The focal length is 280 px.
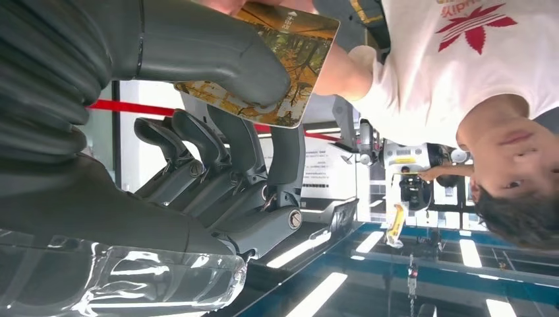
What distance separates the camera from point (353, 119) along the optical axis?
12.349 feet
